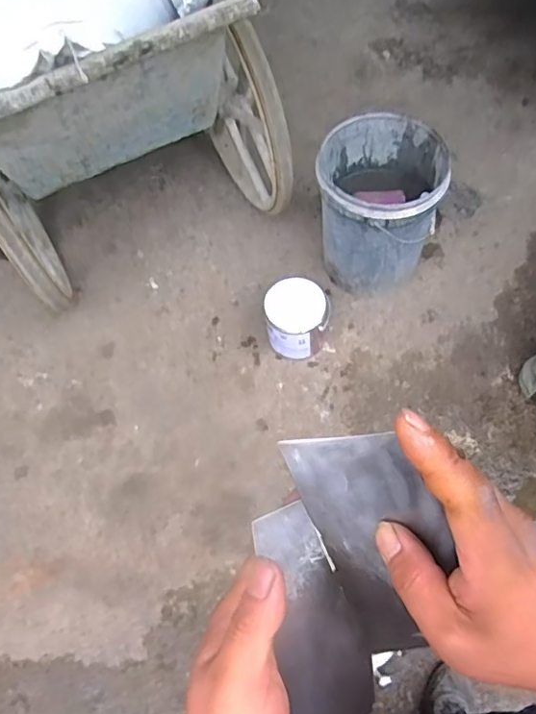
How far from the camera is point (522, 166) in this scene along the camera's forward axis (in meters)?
1.882

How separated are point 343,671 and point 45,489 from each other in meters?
1.350

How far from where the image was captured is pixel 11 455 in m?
1.544

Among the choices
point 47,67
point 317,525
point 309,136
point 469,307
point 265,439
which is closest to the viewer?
point 317,525

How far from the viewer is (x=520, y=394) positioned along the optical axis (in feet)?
4.819

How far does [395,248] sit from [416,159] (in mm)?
249

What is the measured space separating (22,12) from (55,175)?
1.318ft

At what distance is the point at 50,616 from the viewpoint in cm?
133.5

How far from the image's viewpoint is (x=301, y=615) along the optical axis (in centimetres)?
27.9

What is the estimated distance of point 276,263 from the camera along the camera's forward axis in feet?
5.684

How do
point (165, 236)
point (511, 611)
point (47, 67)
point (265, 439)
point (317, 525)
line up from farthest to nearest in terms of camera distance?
1. point (165, 236)
2. point (265, 439)
3. point (47, 67)
4. point (317, 525)
5. point (511, 611)

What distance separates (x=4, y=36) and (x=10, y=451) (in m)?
0.992

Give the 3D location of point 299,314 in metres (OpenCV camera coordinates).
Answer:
(0.084, -0.104, 1.452)

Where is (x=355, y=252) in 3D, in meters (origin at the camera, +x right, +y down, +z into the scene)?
(0.231, -0.268, 1.484)

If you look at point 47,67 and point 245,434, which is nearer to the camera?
point 47,67

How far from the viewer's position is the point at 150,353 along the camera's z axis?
1638 millimetres

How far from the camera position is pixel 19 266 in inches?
52.47

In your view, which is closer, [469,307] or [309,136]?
[469,307]

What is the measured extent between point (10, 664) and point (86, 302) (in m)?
0.991

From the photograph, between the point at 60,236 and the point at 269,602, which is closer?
the point at 269,602

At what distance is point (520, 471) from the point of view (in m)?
1.370

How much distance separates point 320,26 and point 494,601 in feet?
8.087

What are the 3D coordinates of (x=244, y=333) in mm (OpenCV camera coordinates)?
(-64, -61, 1645)
